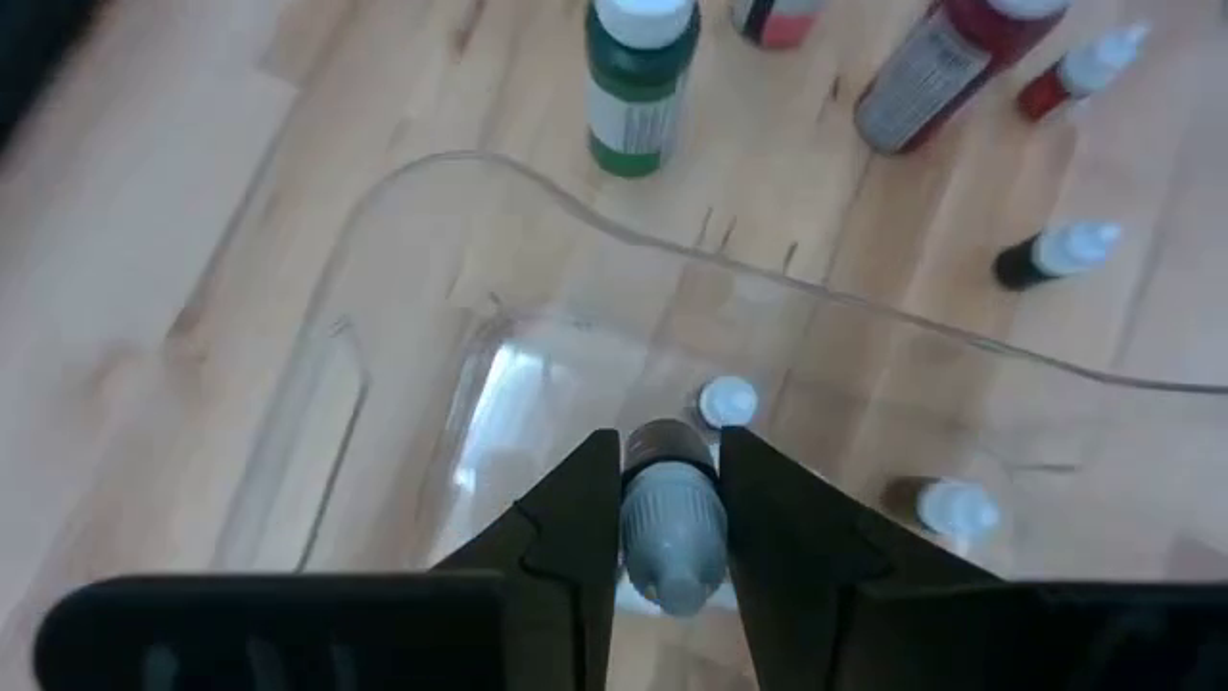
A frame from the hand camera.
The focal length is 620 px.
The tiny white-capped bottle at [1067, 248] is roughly 0.7 inches across.
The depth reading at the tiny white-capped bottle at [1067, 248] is 8.6 inches.
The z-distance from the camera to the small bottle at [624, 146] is 9.0 inches.
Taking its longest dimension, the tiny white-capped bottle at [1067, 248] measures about 1.8 inches.
